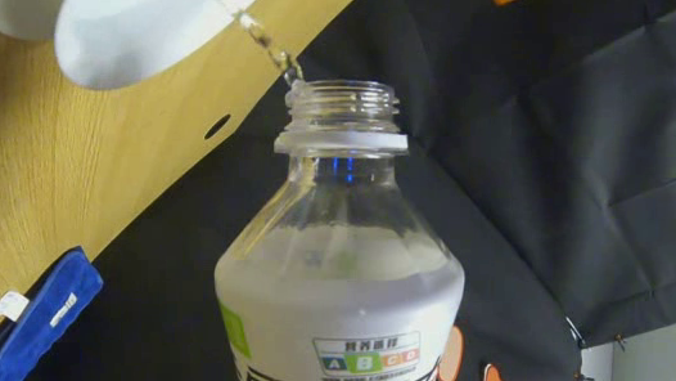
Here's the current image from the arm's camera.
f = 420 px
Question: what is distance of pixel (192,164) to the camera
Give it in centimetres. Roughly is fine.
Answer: 67 centimetres

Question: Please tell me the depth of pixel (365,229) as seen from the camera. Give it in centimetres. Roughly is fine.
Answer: 8 centimetres

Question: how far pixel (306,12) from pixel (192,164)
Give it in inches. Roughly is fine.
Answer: 13 inches

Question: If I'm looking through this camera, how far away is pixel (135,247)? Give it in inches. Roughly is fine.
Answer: 21 inches

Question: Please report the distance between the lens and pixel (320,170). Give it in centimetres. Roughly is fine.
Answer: 9 centimetres

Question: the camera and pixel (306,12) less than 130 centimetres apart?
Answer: Yes

